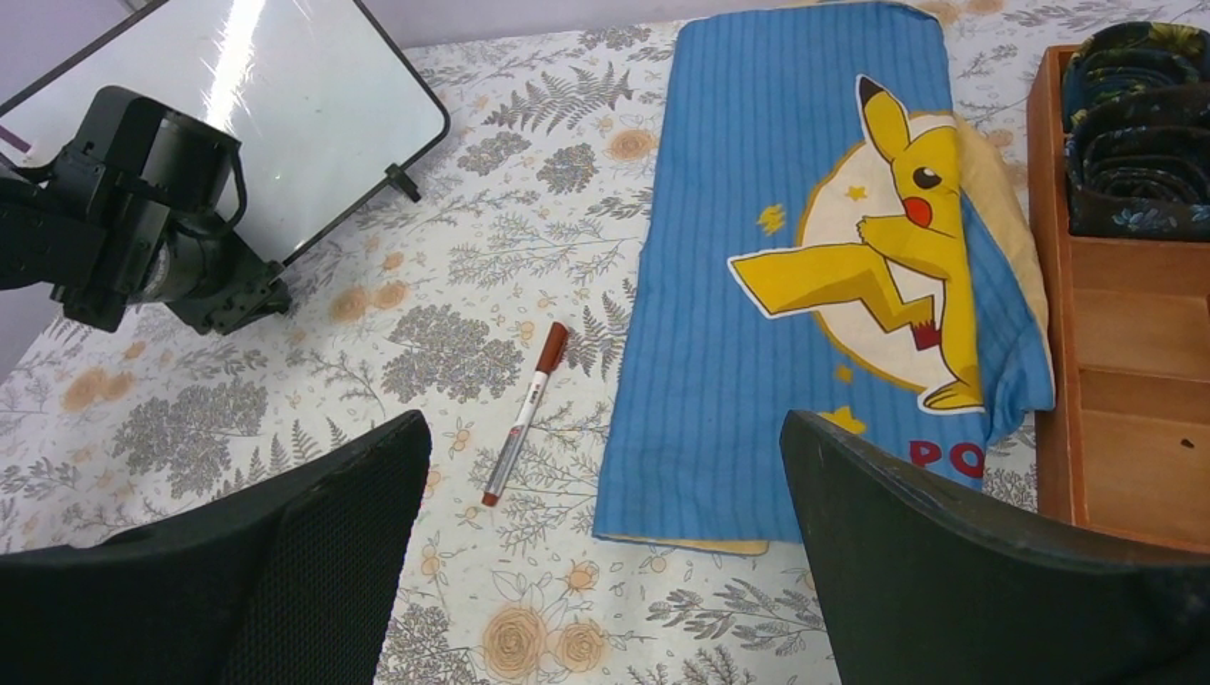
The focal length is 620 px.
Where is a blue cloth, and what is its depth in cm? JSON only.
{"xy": [724, 367], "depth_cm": 40.7}
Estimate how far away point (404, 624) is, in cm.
38.7
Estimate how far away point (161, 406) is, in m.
0.54
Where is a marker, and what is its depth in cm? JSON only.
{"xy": [557, 338], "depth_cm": 45.6}
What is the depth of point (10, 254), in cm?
30.1
